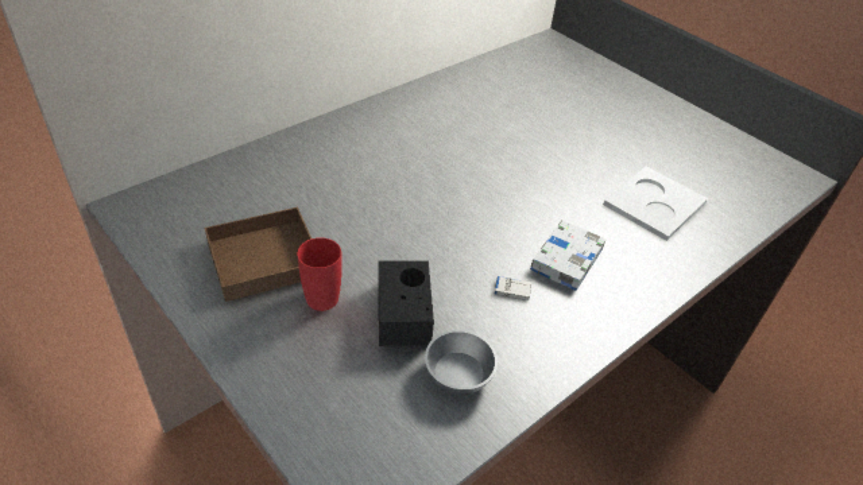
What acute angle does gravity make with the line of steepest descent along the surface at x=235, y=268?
90 degrees.
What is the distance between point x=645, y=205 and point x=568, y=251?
0.218 m.
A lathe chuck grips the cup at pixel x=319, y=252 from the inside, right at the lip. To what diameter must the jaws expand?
0.059 m.
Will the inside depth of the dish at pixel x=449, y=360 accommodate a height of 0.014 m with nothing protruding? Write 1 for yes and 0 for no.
1
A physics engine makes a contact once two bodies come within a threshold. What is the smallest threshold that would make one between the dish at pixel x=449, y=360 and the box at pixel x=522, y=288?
0.116 m.
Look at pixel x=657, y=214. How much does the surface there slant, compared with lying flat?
6 degrees.
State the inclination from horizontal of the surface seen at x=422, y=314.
1 degree.
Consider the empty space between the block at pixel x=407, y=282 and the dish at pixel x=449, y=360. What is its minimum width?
0.011 m.
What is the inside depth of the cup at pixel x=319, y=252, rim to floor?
0.094 m.
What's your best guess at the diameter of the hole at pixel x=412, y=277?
0.038 m.
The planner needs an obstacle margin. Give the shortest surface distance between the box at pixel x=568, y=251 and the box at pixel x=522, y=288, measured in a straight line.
0.030 m.
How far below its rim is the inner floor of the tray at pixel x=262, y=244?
0.030 m.
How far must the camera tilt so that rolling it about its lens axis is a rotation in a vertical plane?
44 degrees.
